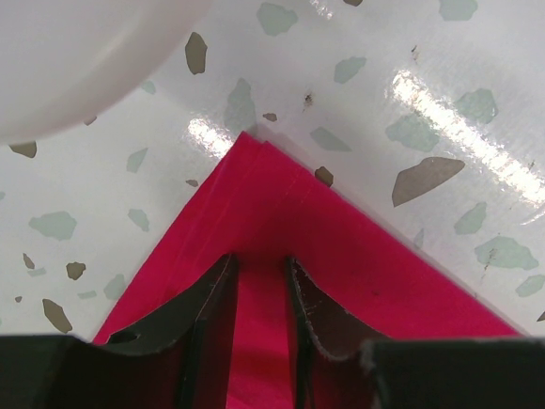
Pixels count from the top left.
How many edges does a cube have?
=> A cube has twelve edges.
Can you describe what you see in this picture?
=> Your dark gripper fingers are over a bright pink-red folded cloth lying on a glossy white speckled surface, with part of a rounded white object at the top left.
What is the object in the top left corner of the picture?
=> A smooth white object with a rounded edge
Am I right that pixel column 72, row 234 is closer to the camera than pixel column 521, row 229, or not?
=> No.
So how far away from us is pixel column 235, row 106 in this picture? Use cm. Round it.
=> About 14 centimetres.
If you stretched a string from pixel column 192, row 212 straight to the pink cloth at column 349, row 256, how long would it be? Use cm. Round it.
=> About 7 centimetres.
